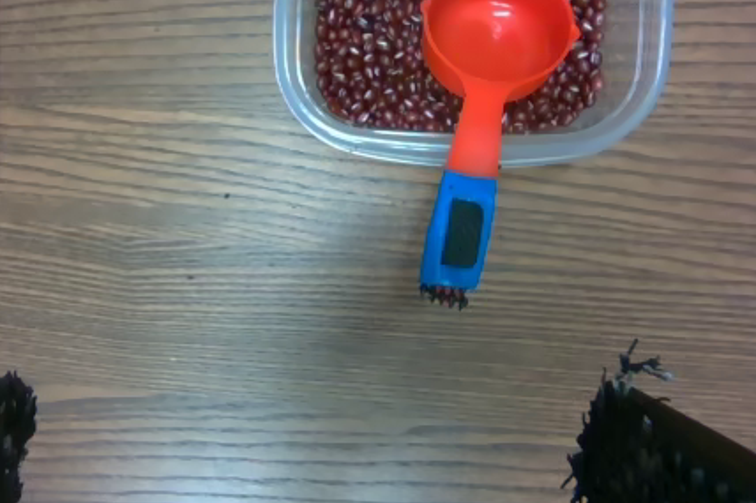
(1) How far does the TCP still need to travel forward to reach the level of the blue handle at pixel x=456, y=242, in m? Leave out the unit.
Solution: 0.12
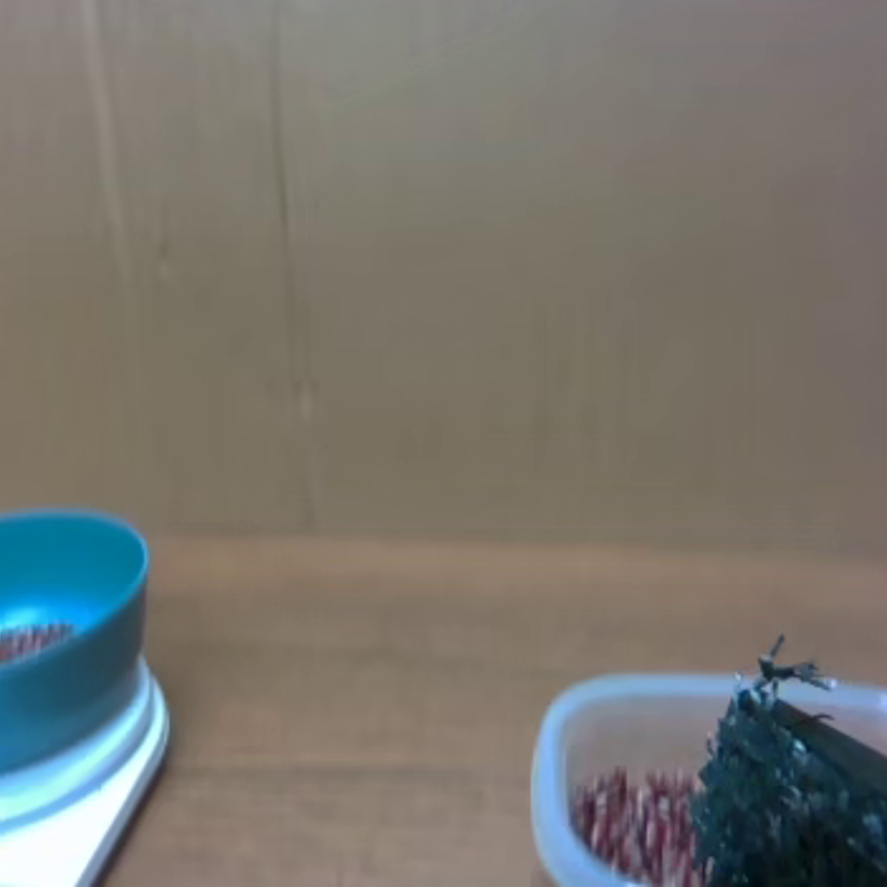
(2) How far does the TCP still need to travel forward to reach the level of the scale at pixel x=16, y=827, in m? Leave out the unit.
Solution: 0.17
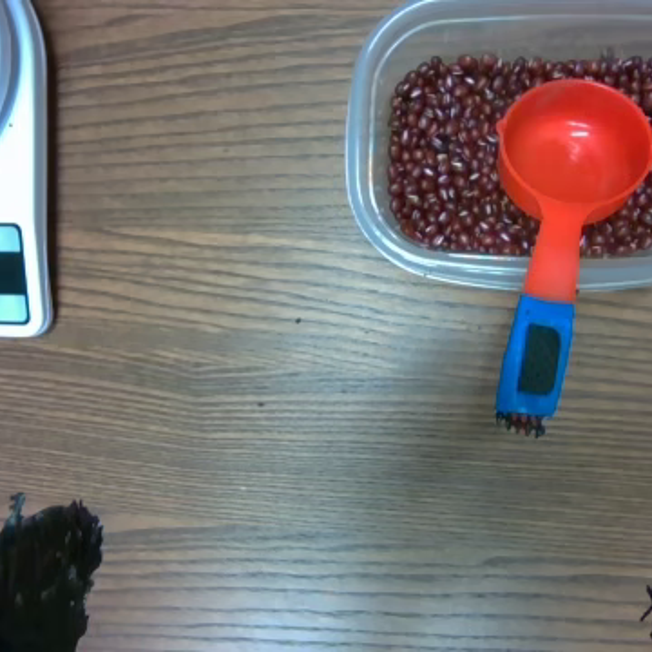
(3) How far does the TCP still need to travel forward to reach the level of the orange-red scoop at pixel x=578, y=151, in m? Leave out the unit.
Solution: 0.21
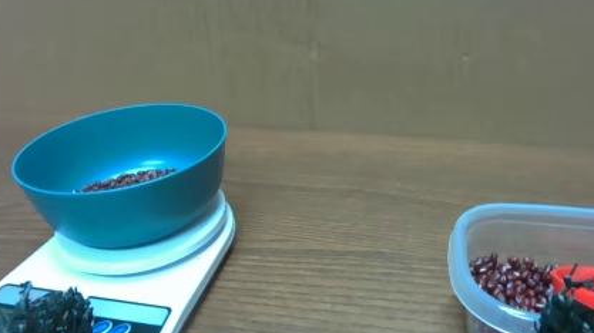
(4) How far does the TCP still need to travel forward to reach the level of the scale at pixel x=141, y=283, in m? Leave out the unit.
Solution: 0.20
